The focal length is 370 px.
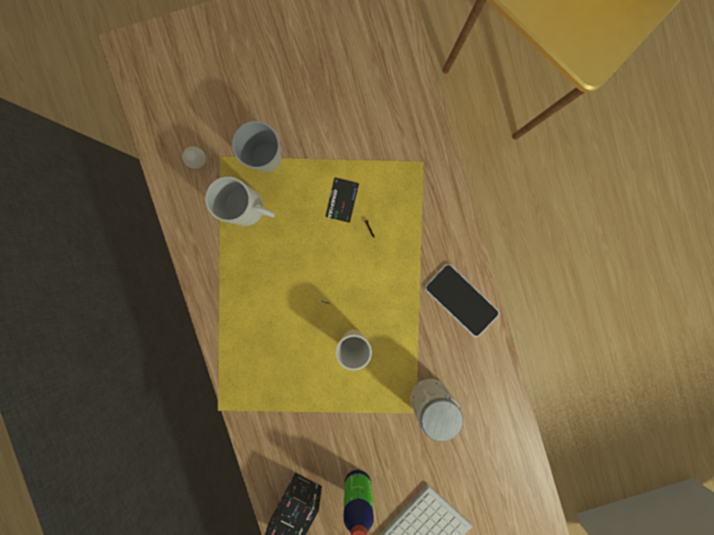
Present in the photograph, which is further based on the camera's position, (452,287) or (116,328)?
(116,328)

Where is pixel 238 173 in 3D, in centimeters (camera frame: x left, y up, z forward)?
(24.6, 19.6, 75.8)

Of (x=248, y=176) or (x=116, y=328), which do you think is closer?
(x=248, y=176)

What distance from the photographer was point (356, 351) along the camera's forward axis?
30.01 inches

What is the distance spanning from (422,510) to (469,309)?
440 mm

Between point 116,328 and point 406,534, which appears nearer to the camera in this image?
point 406,534

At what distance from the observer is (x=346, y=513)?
67.5 cm

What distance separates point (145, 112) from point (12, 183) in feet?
1.201

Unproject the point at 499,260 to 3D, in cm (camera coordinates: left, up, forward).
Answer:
(-57.3, 2.7, 147.0)

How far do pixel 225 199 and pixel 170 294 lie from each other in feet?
2.510

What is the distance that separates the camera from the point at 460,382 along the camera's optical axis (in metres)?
0.783

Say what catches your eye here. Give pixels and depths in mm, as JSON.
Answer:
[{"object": "ball", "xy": [194, 157], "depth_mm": 716}, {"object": "jar", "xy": [436, 410], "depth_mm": 669}, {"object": "cup", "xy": [353, 350], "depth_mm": 769}]

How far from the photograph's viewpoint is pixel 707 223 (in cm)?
147.7

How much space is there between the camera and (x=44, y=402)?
735 millimetres

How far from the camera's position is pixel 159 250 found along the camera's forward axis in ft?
4.449

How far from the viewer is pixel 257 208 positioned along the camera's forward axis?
26.52 inches

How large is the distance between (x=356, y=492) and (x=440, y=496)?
0.662 feet

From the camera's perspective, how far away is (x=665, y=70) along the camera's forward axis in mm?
1451
